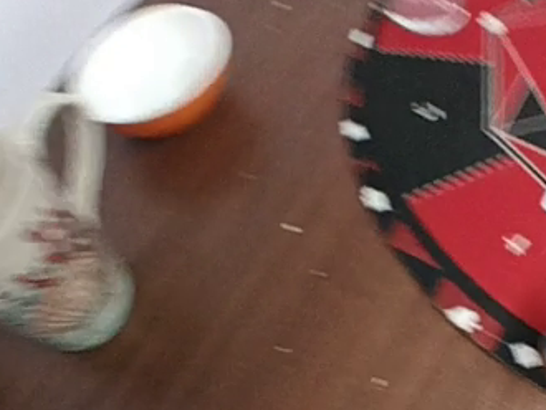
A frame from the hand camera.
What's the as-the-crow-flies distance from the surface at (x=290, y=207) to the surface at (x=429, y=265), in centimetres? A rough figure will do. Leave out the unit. 10
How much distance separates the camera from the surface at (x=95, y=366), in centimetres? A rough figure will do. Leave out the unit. 34
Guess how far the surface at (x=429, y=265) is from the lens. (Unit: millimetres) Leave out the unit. 323
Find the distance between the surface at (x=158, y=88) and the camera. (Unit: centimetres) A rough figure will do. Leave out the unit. 43
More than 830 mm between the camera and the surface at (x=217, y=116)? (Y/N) N
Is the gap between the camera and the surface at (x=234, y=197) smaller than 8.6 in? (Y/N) N
